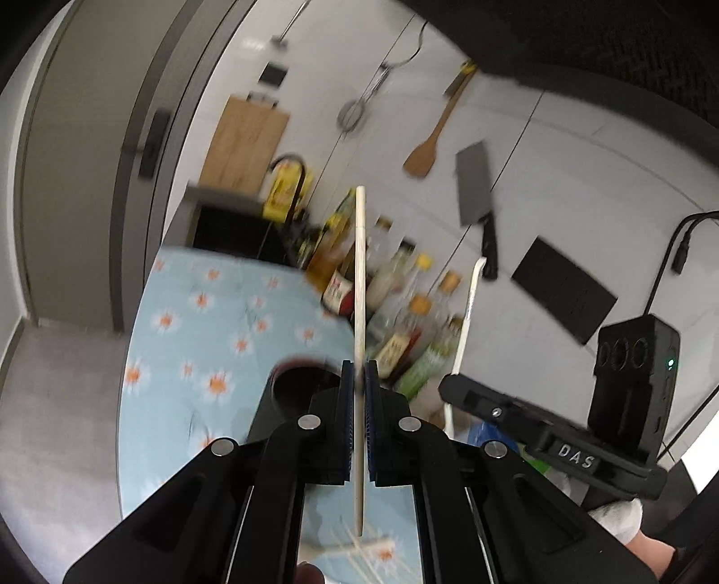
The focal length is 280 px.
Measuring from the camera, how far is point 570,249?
1.104ft

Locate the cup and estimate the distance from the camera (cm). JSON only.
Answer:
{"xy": [301, 382], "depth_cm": 27.5}

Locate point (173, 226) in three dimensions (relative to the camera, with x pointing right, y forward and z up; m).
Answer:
(-0.544, 0.650, 0.215)

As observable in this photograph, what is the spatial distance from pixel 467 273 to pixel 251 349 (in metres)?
0.419

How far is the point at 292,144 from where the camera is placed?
3.141 feet

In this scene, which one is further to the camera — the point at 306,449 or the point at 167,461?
the point at 167,461

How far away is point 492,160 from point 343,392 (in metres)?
0.549

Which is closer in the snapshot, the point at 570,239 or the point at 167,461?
the point at 167,461

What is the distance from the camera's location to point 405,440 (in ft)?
0.241

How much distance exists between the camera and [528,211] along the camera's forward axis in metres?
0.399

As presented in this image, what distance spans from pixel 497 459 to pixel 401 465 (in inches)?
1.07

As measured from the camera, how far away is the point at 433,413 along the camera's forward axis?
438 mm

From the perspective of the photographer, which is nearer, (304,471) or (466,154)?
(304,471)

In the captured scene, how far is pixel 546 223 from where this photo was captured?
0.372 meters

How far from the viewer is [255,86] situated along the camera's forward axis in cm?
73.7

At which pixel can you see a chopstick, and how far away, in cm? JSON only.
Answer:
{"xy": [360, 279], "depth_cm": 13.6}

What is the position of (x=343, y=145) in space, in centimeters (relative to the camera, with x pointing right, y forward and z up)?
(-7.3, 97.9, 61.7)

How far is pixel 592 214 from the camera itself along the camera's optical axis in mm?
303

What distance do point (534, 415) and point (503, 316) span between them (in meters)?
0.349
